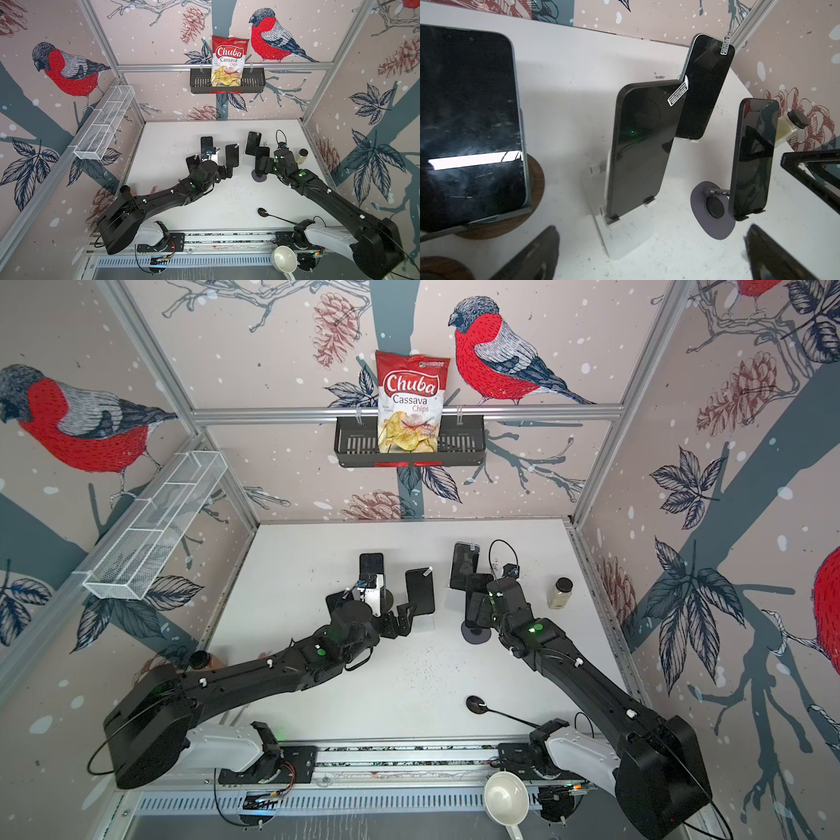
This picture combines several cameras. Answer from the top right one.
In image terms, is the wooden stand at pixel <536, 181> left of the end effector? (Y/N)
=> Y
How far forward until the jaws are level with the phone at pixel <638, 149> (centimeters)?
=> 9.0 centimeters
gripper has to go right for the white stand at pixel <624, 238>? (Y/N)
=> N
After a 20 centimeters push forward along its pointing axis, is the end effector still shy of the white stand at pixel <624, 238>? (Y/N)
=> N
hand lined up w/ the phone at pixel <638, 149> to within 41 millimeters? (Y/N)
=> Y
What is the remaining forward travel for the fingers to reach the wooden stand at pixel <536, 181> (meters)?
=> 0.119 meters
